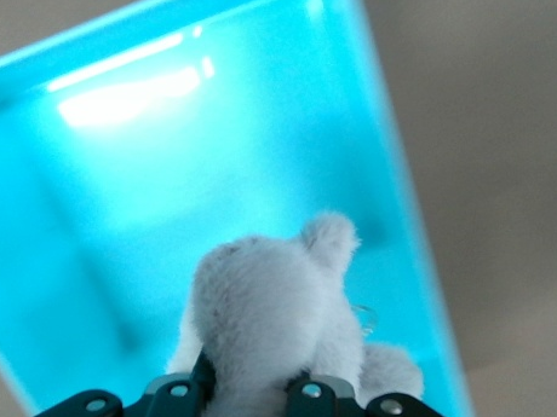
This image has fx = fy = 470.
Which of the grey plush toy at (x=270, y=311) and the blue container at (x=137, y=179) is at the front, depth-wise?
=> the grey plush toy
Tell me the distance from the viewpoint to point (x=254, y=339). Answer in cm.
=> 13.6 centimeters
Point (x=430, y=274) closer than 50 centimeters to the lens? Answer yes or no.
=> yes
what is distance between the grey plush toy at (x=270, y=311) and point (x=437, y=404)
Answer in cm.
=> 25.6 centimeters
